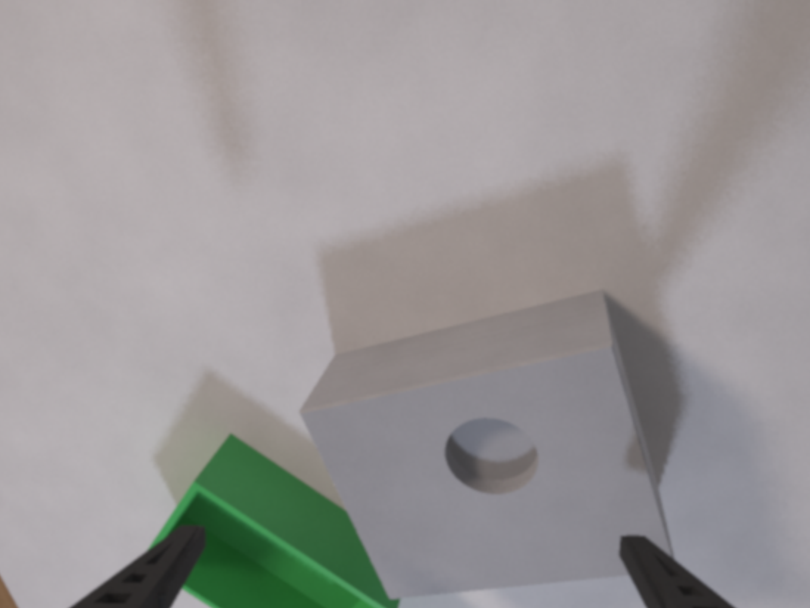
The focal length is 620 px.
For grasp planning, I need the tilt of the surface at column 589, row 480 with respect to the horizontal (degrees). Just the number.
0
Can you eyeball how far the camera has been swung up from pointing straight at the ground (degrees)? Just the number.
28
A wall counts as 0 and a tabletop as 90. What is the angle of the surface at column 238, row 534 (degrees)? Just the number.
90
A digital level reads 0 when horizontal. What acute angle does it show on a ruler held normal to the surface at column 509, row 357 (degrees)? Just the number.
0
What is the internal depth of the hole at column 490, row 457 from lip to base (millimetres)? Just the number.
6
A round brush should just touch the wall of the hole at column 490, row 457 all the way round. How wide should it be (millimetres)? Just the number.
26
